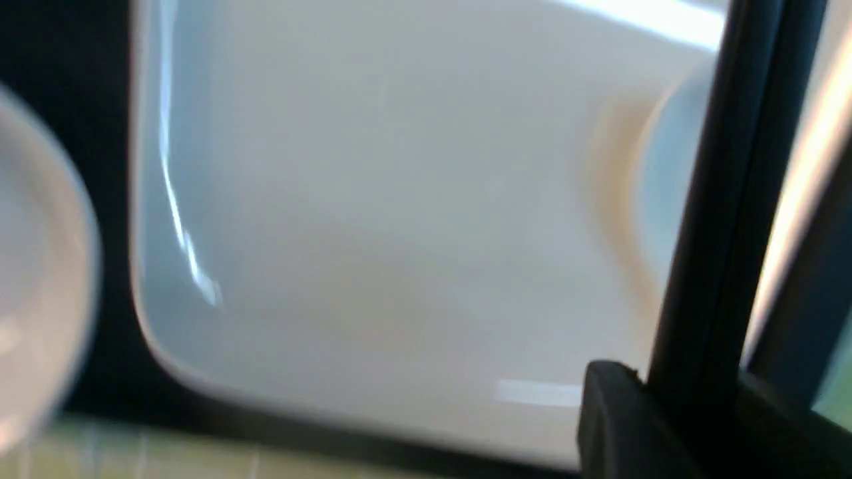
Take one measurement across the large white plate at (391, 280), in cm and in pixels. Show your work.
True size ≈ 19.2 cm
Edges: (132, 226), (624, 233)
Apparent size = √((624 − 132)² + (233 − 226)²) = 492 px
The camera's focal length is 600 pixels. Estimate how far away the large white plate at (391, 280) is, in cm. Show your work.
Depth = focal length × true size / apparent size = 600 × 19.2 / 492 = 23.4 cm
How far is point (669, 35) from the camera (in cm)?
21.9
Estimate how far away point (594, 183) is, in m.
0.24
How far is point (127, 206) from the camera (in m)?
0.23
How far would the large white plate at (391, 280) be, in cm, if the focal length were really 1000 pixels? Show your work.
Depth = focal length × true size / apparent size = 1000 × 19.2 / 492 = 39.0 cm
